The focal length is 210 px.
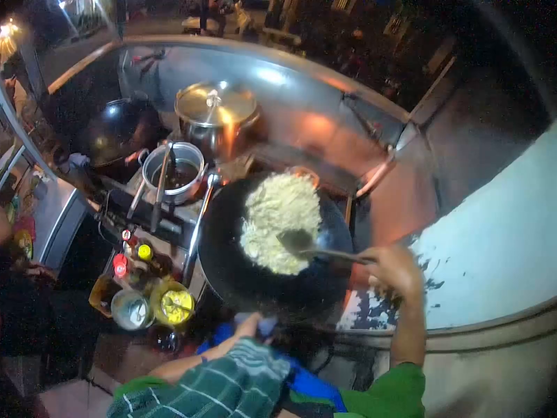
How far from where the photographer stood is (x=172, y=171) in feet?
2.421

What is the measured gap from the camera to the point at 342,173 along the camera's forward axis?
3.255 feet

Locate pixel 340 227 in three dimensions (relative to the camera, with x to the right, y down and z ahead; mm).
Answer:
(211, 60, 701)

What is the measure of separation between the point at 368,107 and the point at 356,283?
712mm

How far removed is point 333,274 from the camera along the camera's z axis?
0.701 metres

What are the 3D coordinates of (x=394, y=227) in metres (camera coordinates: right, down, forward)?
(0.520, 0.080, 0.854)

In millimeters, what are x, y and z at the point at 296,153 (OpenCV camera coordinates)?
(84, -251, 943)

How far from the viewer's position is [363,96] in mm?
775

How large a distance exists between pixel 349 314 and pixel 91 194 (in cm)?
120.8

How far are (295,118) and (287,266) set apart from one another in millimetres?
599

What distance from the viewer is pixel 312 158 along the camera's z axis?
96.1 cm

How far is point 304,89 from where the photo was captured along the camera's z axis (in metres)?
0.794

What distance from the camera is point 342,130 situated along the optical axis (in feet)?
2.812

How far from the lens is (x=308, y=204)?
0.696 meters

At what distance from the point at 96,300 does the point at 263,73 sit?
106.7 centimetres

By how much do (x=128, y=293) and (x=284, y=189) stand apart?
0.639 metres

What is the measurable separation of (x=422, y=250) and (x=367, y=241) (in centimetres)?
54.0

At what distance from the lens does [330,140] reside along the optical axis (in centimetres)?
90.1
